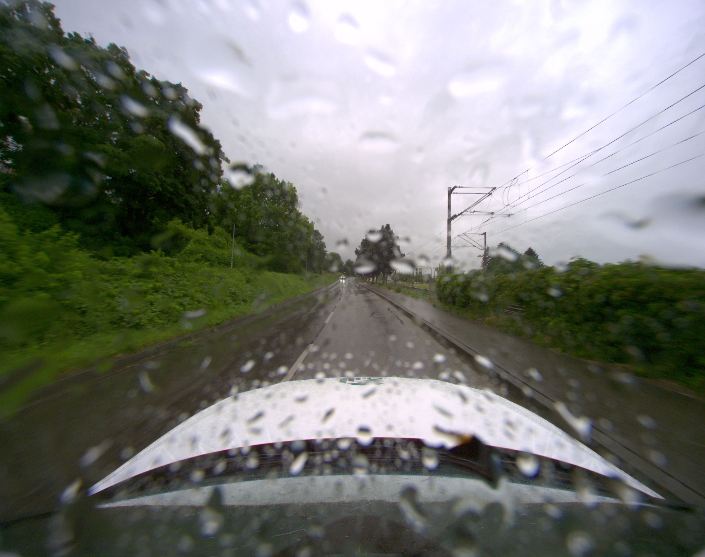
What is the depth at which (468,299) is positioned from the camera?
9.83 metres

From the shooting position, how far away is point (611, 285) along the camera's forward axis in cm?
404

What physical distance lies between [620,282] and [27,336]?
9686 millimetres

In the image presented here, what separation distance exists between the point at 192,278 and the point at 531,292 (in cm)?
1111

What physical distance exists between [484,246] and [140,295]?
29.7 metres

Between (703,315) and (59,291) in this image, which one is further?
(59,291)

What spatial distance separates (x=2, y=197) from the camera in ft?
33.3

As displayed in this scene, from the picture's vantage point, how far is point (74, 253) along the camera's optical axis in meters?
5.96

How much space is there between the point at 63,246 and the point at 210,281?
480 centimetres

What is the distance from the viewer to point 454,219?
16.5 metres

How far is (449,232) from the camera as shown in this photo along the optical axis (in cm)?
1583

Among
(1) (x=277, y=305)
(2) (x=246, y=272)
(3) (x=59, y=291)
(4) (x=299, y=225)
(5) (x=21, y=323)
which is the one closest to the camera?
(5) (x=21, y=323)

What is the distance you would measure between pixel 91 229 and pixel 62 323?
39.9 feet

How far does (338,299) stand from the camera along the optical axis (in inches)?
750

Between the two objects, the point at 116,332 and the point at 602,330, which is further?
the point at 116,332

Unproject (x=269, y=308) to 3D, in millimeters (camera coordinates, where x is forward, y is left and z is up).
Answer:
(13295, 4443, -1540)

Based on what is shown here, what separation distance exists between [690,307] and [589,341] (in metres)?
1.51

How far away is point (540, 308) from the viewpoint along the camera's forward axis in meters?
5.85

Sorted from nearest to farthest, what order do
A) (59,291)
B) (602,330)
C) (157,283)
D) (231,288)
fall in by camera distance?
(602,330), (59,291), (157,283), (231,288)

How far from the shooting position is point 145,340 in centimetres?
563

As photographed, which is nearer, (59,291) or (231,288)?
(59,291)

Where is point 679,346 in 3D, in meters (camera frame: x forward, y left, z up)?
(3.26, -3.98, -0.85)

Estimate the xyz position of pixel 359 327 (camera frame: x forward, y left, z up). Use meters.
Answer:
(8.30, -0.05, -1.55)
